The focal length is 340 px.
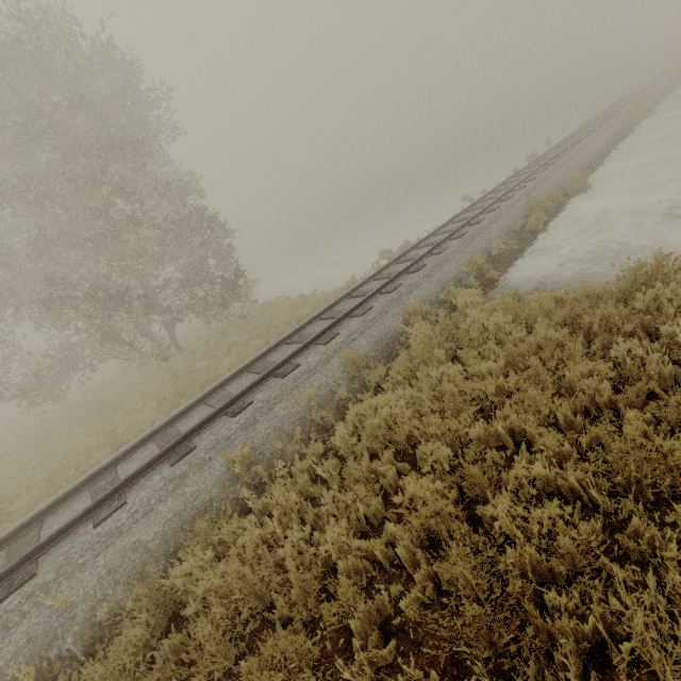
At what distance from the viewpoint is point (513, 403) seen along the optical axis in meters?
4.75

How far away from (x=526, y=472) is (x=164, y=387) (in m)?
12.6

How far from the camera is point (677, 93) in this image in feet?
87.8

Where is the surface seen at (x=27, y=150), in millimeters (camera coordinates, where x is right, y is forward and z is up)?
(-11648, 12656, 7060)

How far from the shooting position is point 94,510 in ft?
19.8

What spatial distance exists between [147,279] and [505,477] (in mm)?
17423

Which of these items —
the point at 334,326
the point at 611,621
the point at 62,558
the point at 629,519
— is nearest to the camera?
the point at 611,621

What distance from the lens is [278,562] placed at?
4129 millimetres

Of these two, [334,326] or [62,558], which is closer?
[62,558]

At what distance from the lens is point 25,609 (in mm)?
4793

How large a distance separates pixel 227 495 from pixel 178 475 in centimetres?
136

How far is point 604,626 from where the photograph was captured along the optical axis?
8.00 ft

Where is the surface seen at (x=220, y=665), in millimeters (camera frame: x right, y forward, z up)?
(-1184, 3369, -3216)

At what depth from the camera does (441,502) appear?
3.54 meters

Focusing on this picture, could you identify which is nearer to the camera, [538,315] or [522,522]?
[522,522]

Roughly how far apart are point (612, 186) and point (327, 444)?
15.4 meters

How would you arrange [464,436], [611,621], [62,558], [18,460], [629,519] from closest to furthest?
[611,621]
[629,519]
[464,436]
[62,558]
[18,460]

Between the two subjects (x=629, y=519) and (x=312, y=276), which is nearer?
(x=629, y=519)

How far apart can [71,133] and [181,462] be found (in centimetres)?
1177

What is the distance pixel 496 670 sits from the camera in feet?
8.57

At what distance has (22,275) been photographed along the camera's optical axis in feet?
44.3

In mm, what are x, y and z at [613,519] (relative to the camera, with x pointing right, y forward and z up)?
(2500, 3119, -1642)
